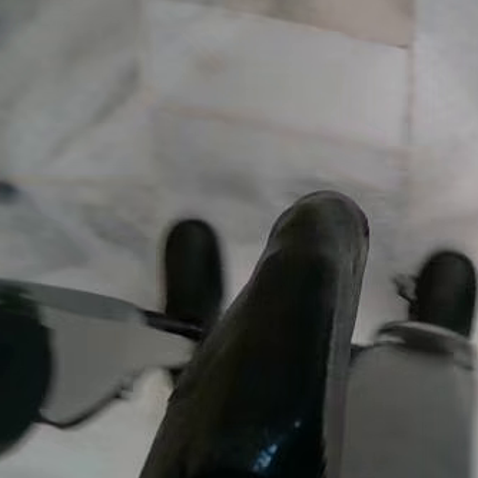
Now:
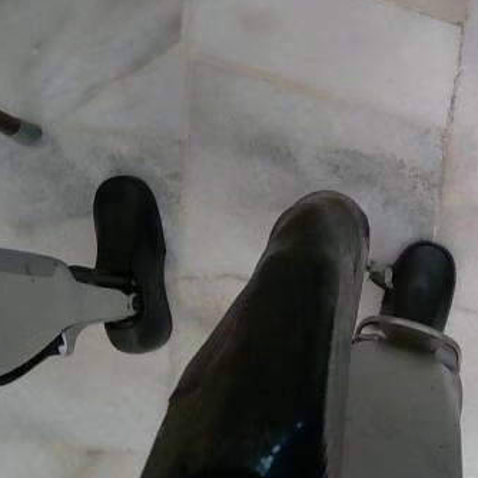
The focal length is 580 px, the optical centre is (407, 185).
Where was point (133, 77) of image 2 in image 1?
[98, 129]
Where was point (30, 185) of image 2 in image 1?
[8, 242]
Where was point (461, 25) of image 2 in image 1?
[408, 47]
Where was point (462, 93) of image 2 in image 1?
[416, 113]
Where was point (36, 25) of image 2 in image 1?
[1, 87]
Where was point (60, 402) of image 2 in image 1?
[54, 452]
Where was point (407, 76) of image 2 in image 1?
[360, 102]
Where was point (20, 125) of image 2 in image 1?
out of view
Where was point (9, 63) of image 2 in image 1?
out of view
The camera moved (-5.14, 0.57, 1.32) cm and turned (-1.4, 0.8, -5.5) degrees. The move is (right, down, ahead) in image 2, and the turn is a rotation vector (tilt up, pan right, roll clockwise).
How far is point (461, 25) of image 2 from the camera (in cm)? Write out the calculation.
Same point in image 1: (408, 47)
Lens distortion: small
With the camera's turn undone = (408, 47) rotated by (1.4, -0.8, 5.5) degrees = (414, 32)
Disparity in x = 414 − 461 = -47 px
Pixels from centre = 414 − 407 = 7 px
Depth = (focal length × move right − pixels from centre × move ahead) / disparity = (580 × (-5.14) − 7 × 1.32) / (-47) = (-2981.2 − 9.24) / (-47) = -2990.44 / (-47) = 63.6 cm
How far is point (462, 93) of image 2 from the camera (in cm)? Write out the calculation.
Same point in image 1: (416, 113)
Lens distortion: small
With the camera's turn undone = (416, 113) rotated by (1.4, -0.8, 5.5) degrees = (415, 99)
Disparity in x = 415 − 462 = -47 px
Pixels from centre = 415 − 407 = 8 px
Depth = (focal length × move right − pixels from centre × move ahead) / disparity = (580 × (-5.14) − 8 × 1.32) / (-47) = (-2981.2 − 10.56) / (-47) = -2991.76 / (-47) = 63.7 cm
